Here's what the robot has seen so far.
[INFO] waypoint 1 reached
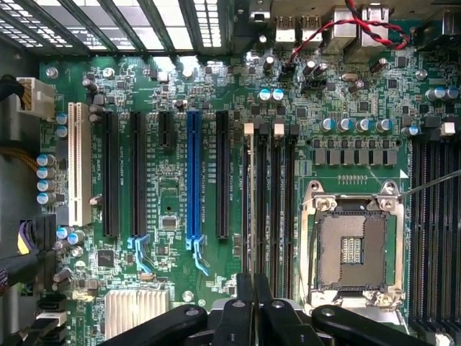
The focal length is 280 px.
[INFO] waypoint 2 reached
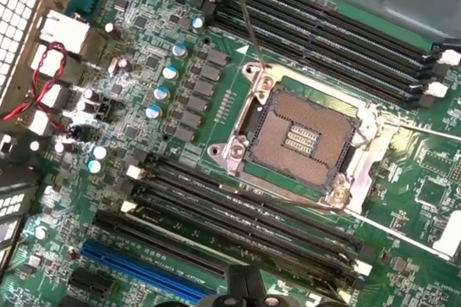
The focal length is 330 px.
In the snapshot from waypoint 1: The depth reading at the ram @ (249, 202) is 8 in.
